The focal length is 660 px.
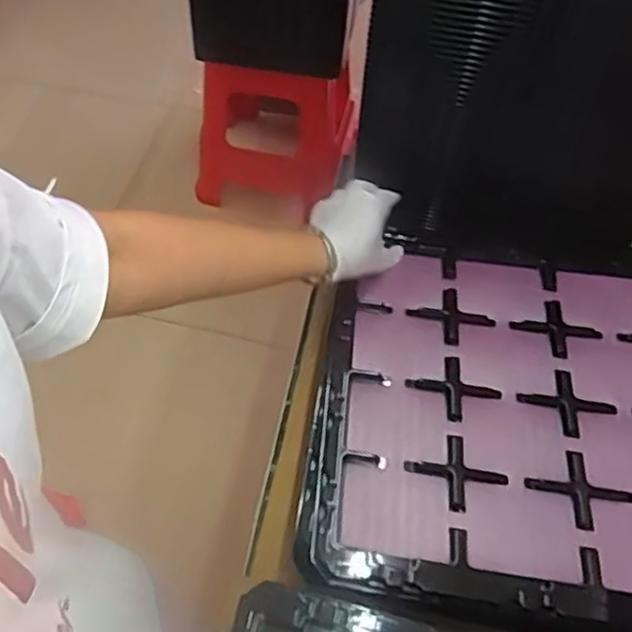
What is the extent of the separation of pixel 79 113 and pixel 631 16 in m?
2.062

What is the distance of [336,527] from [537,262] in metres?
0.363

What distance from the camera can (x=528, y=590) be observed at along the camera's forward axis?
57.5 centimetres

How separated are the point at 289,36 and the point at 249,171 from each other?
399 millimetres

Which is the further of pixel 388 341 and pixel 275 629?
pixel 388 341

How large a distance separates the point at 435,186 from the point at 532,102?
207mm

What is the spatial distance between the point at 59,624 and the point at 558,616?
0.400 metres

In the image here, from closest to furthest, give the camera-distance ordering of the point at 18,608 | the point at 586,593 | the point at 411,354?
the point at 18,608 < the point at 586,593 < the point at 411,354

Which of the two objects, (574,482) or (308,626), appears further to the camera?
(574,482)

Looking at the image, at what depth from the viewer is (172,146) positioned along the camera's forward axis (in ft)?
7.534

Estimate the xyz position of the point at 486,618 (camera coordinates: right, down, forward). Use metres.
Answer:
(0.130, 0.232, 0.565)

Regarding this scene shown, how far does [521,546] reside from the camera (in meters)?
0.598

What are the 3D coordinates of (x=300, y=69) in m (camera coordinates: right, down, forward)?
(-0.033, -0.551, 1.439)

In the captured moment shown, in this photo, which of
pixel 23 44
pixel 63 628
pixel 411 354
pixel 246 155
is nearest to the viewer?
pixel 63 628

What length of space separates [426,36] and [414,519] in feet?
1.653

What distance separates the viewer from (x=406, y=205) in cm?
99.8

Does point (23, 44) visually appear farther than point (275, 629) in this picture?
Yes

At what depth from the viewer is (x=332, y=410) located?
65.2cm

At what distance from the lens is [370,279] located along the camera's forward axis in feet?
2.370

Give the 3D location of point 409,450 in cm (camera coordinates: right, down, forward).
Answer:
(8.3, 12.0, 63.6)

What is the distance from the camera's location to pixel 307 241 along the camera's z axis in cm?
61.0

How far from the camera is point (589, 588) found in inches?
22.93

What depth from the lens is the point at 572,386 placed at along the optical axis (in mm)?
675
